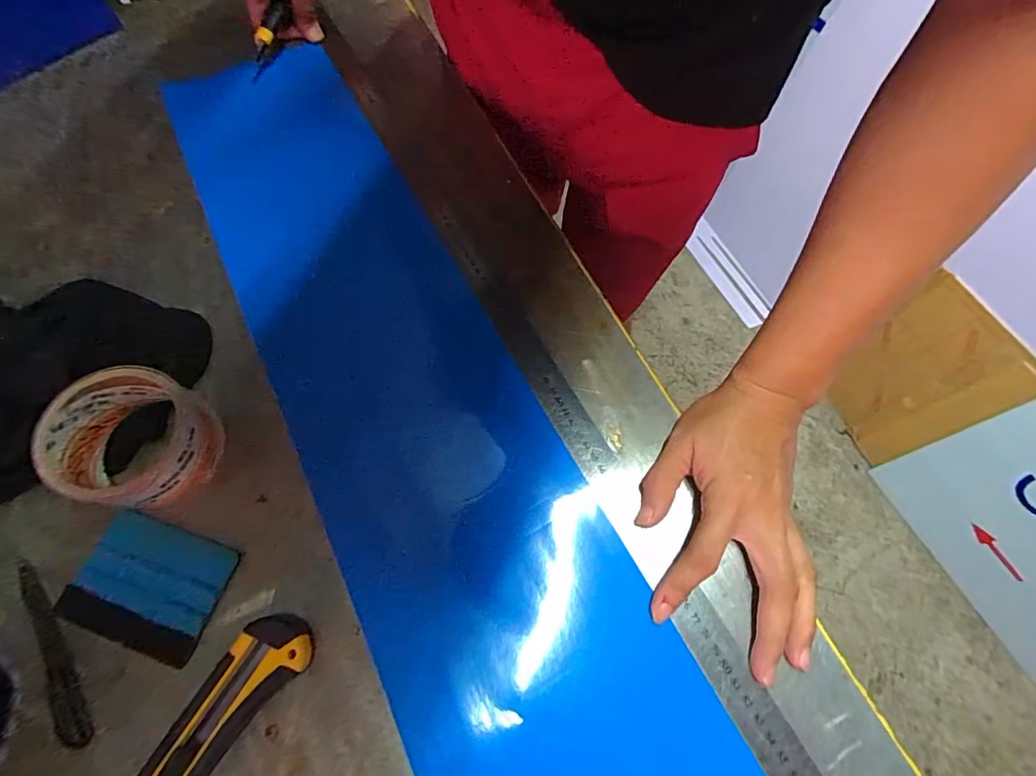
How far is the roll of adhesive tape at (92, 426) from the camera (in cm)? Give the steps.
Endpoints: (31, 437), (225, 437)
Actual span ≈ 13.2 cm
Span in pixels = 225 − 31 = 194 px
Focal length ≈ 470 px
Distance from the camera = focal length × actual span ÷ span in pixels = 470 × 13.2 ÷ 194 = 32.0 cm
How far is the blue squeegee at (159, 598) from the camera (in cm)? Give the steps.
Endpoints: (87, 558), (211, 620)
Actual span ≈ 9.1 cm
Span in pixels = √((211 − 87)² + (620 − 558)²) = 139 px
Distance from the camera = focal length × actual span ÷ span in pixels = 470 × 9.1 ÷ 139 = 30.8 cm
